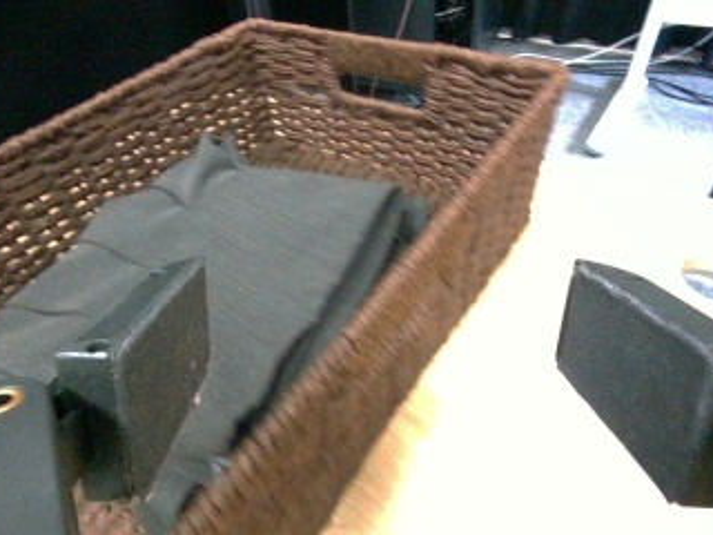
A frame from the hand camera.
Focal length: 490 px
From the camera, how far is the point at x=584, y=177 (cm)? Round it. 41
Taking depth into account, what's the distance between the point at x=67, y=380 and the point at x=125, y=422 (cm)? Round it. 1
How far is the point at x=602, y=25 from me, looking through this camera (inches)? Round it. 73
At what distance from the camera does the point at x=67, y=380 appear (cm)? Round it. 6
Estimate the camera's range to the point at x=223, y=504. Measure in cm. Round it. 13
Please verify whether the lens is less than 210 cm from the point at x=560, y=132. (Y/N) Y.
